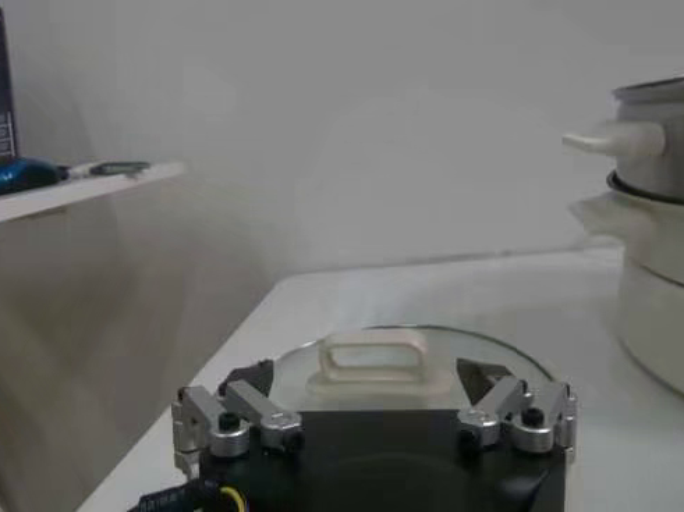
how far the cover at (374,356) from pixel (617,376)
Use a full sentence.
The Euclidean distance from the cover at (374,356) to pixel (617,376) measures 19.4 cm.

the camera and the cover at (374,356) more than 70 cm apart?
no

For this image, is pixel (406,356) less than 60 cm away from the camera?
yes

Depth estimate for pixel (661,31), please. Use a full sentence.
Relative to the camera, pixel (661,31) sits at a depth of 56.2 cm.

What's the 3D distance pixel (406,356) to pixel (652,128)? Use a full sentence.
Between pixel (406,356) and pixel (652,128), the distance is 23.6 cm.

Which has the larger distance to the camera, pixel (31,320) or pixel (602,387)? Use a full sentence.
Looking at pixel (31,320) and pixel (602,387), the one further back is pixel (31,320).

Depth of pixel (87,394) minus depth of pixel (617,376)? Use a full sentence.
The front-to-back separation from pixel (617,376) back to pixel (87,394) is 56.9 cm.

